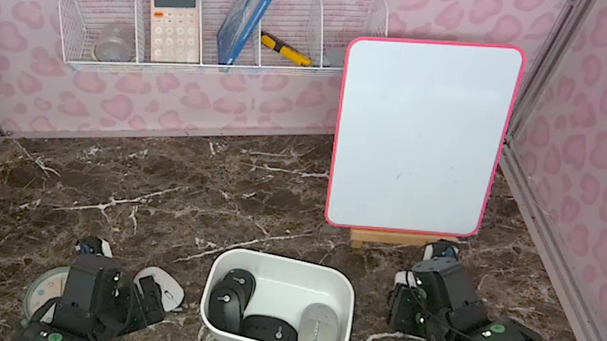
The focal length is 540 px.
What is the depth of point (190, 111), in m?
1.231
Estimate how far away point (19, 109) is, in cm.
121.8
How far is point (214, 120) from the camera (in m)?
1.254
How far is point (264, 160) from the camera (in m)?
1.181
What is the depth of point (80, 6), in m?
0.994
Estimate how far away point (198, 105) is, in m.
1.214
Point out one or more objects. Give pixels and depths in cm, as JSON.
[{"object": "yellow utility knife", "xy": [291, 54], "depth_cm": 99.8}, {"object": "blue book", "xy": [237, 29], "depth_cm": 92.7}, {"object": "pink white calculator", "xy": [175, 21], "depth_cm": 96.6}, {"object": "clear tape roll", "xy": [109, 49], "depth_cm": 99.2}, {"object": "white board pink frame", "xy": [420, 137], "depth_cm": 92.7}]
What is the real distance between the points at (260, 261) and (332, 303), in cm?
14.6
